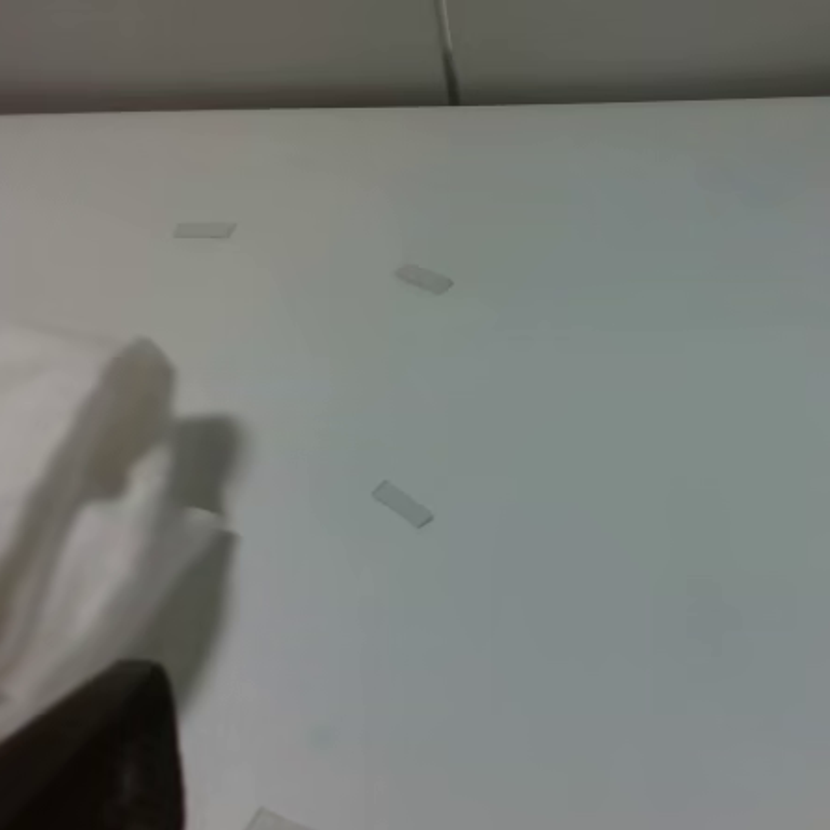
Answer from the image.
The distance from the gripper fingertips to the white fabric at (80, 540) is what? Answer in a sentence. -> The white fabric at (80, 540) sits 0.319 meters from the gripper's fingertips.
